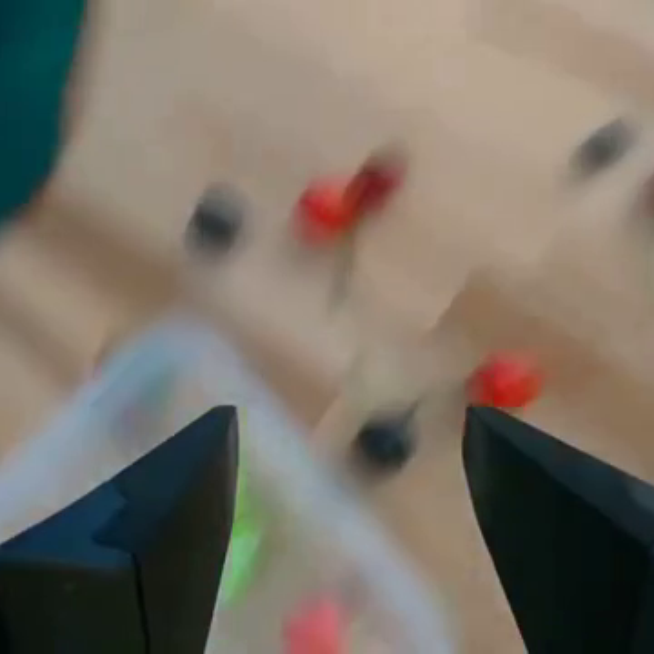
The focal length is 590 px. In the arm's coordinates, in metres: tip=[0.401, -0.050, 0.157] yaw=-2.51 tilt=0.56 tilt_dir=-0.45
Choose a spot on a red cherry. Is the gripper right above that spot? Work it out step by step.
Red cherry: at (505, 380)
Going straight down, the gripper lands at: (425, 416)
Error right in the image ≈ 0.033 m
Error up in the image ≈ 0.015 m
Image right, in the arm's axes = (cos(yaw), sin(yaw)) = (cos(-2.51), sin(-2.51)) = (-0.807, -0.590)
Image up, in the arm's axes = (-sin(yaw), cos(yaw)) = (0.590, -0.807)
Move = error right × image right + error up × image up = 0.033 × (-0.807, -0.590) + 0.015 × (0.590, -0.807) = (-0.018, -0.032) m
Target = tip + move = (0.401, -0.050) + (-0.018, -0.032) = (0.383, -0.082) m
Length of the move = √((-0.018)² + (-0.032)²) = 0.037 m
Lined up (within 0.02 m)? 0.037 ≥ 0.02, so no
